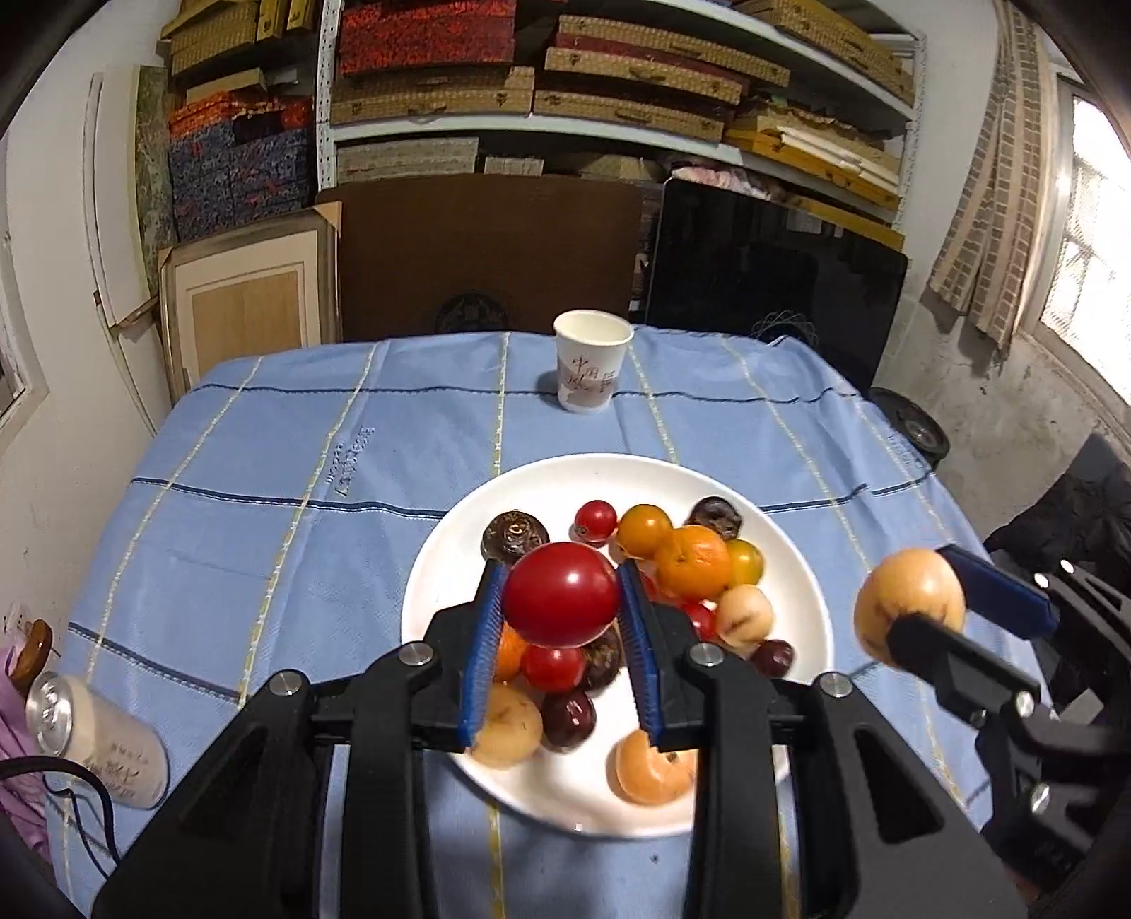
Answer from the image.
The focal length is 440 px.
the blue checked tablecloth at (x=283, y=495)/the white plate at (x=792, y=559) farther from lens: The blue checked tablecloth
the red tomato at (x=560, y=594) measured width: 3.0 cm
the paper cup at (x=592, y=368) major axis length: 10.0 cm
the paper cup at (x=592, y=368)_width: 6.2 cm
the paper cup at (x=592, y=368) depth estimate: 38.5 cm
